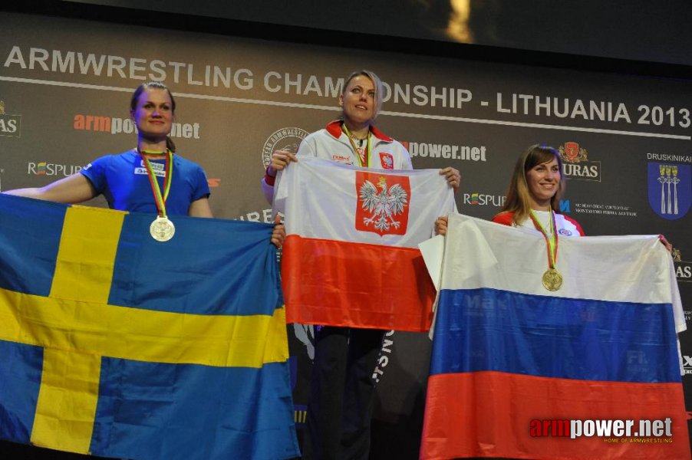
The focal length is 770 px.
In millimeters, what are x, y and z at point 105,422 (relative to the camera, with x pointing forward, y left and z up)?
(2852, 886, -708)

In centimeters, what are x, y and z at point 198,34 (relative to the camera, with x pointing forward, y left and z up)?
(450, 86, 114)

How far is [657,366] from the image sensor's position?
325cm

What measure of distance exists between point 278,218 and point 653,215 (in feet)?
8.84

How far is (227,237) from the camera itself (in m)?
3.12

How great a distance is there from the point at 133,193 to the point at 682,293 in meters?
3.35

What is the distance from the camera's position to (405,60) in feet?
15.5

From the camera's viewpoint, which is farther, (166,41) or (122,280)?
(166,41)

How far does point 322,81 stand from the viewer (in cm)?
457

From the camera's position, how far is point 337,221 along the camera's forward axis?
3.24 meters

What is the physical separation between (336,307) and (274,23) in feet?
6.58

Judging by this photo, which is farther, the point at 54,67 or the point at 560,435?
the point at 54,67

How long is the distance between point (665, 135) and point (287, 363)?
3142 millimetres

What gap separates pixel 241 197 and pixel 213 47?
2.96 feet

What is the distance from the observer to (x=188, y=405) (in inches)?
114

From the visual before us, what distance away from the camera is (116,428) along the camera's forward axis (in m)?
2.85

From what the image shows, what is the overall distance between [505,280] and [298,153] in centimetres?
103

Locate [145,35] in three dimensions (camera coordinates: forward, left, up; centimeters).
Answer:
(443, 115, 111)

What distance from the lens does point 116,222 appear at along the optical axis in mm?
3049

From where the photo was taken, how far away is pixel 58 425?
9.29ft

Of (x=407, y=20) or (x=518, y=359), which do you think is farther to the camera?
(x=407, y=20)
